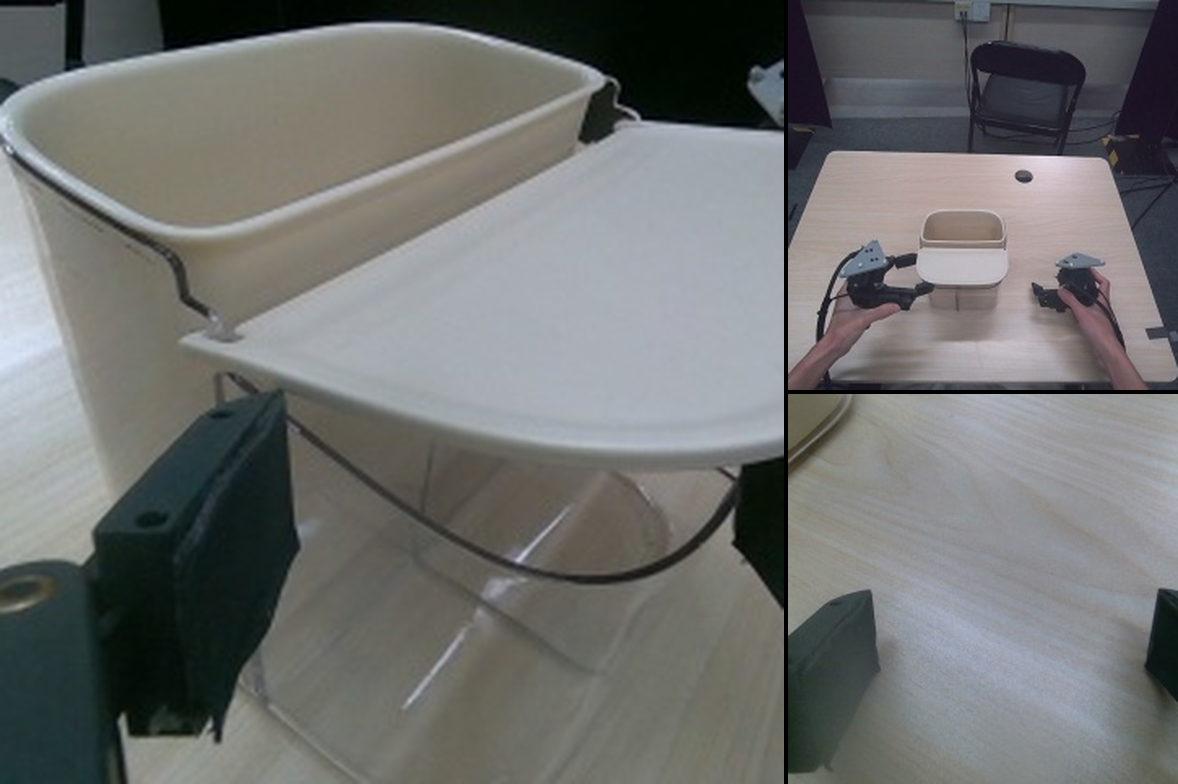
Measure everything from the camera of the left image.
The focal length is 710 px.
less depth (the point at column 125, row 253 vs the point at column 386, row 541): The point at column 125, row 253
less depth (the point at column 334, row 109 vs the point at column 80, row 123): The point at column 80, row 123
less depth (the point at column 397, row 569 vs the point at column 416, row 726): The point at column 416, row 726
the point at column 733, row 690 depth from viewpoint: 0.207 meters
